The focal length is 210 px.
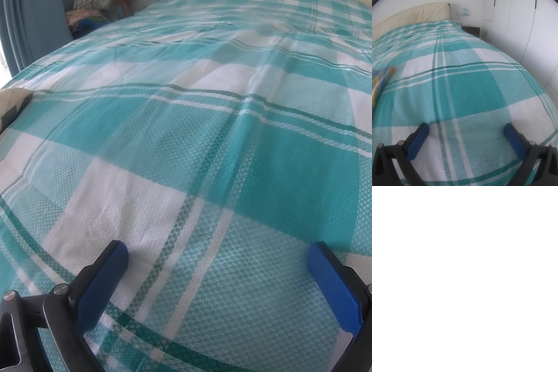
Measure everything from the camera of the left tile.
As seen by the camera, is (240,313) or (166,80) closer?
(240,313)

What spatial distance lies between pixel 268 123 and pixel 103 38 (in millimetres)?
693

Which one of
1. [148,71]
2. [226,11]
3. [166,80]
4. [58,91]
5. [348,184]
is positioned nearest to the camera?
[348,184]

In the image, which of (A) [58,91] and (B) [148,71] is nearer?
(B) [148,71]

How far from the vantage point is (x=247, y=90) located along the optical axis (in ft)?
0.533

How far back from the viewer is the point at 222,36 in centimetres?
28.7

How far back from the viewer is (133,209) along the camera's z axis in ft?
0.358

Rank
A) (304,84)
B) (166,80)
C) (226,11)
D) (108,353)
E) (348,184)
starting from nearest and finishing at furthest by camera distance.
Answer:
1. (108,353)
2. (348,184)
3. (304,84)
4. (166,80)
5. (226,11)

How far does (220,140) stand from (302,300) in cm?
9.8

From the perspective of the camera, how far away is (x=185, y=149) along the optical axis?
0.420 feet

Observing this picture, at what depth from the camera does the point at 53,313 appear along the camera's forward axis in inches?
1.90

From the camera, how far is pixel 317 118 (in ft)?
0.428

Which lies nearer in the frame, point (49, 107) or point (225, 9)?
point (49, 107)

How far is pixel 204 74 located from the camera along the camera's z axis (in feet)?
0.639

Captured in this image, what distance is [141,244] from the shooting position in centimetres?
9.6

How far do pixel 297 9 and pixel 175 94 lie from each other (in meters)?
0.955

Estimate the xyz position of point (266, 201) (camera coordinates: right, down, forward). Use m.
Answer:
(0.039, 0.008, 0.099)

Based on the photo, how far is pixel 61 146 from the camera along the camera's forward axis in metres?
0.161

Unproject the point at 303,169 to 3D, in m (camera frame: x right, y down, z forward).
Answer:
(0.064, -0.009, 0.106)

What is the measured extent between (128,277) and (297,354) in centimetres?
7.8

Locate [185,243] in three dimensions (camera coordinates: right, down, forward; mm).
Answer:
(-1, 25, 94)
